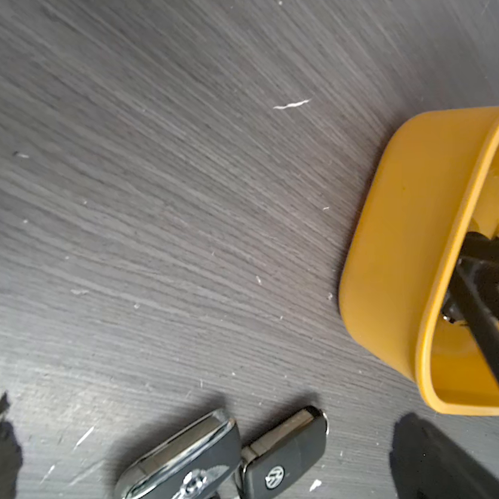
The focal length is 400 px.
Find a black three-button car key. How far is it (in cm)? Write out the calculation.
Pixel: (289, 449)
Endpoints: (238, 487), (327, 426)
Span in the image = sqrt((327 - 238)**2 + (487 - 426)**2) = 108 px
Physical span ~ 6.5 cm
Distance from the camera = focal length * physical span / span in the image = 400 * 6.5 / 108 = 24.1 cm
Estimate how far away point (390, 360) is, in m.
0.22
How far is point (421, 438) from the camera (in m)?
0.09
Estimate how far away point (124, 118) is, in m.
0.16
